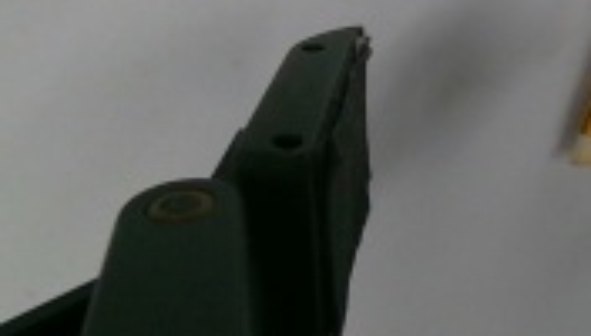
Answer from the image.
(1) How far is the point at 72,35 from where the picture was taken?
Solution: approx. 135 mm
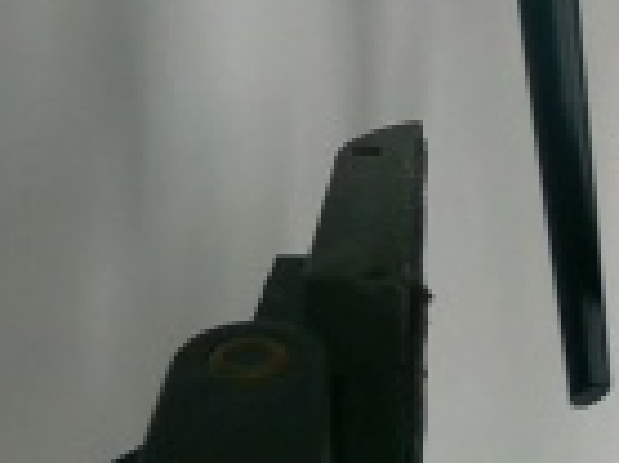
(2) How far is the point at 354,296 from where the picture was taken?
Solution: approx. 73 mm
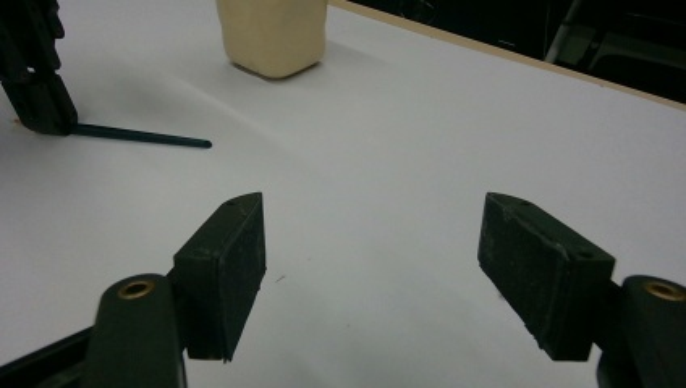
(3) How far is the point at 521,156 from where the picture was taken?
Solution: approx. 270 mm
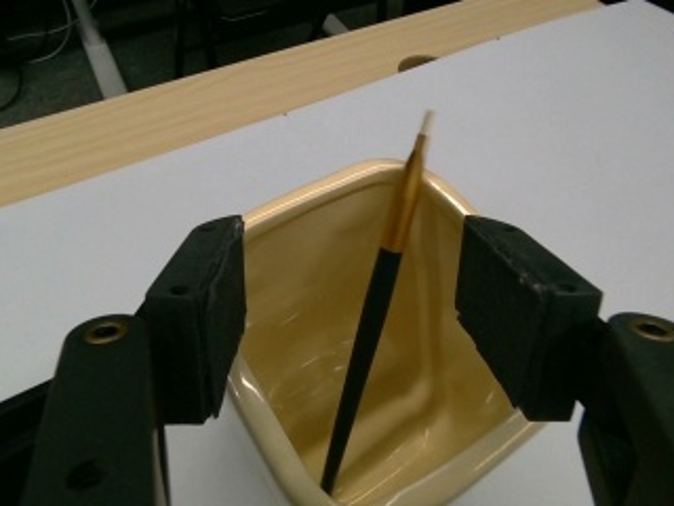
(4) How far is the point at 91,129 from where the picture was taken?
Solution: approx. 332 mm
